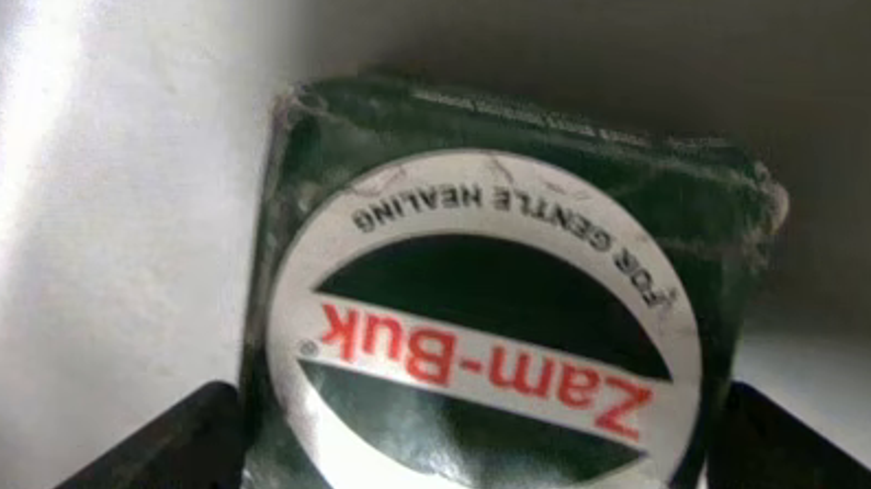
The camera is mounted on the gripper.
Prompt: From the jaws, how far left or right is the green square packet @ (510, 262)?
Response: Right by 0.006 m

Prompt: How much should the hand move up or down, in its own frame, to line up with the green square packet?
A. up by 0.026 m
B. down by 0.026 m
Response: A. up by 0.026 m

